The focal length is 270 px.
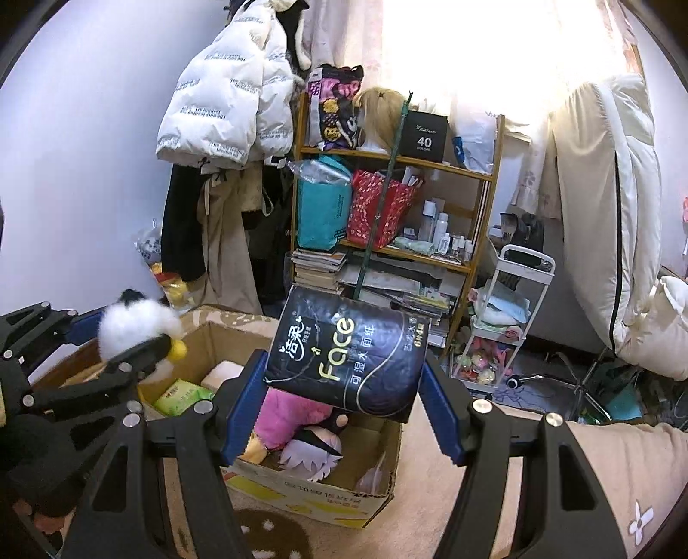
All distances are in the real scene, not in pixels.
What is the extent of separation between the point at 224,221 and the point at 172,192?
24.1cm

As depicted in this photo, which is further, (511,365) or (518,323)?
(511,365)

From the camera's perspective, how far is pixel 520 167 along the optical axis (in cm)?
82.7

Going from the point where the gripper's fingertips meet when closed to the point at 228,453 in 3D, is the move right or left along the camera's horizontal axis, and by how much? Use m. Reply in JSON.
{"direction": "left", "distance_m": 0.035}

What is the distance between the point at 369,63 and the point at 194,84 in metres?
0.677

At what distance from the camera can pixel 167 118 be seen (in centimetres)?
49.0

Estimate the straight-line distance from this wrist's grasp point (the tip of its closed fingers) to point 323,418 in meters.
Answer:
0.144

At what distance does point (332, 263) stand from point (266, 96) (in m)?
0.630

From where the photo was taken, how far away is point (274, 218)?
1.062m

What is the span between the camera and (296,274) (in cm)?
103.3

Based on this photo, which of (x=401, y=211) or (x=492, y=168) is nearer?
(x=492, y=168)

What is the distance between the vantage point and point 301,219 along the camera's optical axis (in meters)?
0.915

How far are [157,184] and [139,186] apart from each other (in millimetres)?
89

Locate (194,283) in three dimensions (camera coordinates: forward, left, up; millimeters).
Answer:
(961, 603, 7)

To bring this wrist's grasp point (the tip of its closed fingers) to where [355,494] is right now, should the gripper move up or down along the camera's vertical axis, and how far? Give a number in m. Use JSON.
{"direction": "down", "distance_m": 0.104}

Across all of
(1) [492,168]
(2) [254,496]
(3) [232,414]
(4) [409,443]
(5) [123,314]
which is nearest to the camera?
(3) [232,414]

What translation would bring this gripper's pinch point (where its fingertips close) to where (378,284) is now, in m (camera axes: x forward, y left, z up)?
(0.856, -0.130, 0.040)

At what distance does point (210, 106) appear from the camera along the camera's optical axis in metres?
0.528

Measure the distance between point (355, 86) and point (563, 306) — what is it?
133.3 cm

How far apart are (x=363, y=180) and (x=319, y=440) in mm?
795

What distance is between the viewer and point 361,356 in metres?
0.103

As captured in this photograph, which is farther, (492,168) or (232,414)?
(492,168)

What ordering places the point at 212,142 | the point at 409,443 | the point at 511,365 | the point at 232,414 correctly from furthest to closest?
the point at 511,365 > the point at 212,142 > the point at 409,443 > the point at 232,414

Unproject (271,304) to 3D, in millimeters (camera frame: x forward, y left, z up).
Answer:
(1206, 332, -90)

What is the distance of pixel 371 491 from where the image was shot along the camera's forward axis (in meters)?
0.174

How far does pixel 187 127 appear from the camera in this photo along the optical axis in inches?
19.88

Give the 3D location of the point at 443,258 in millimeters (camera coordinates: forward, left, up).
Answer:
(888, -356, 96)
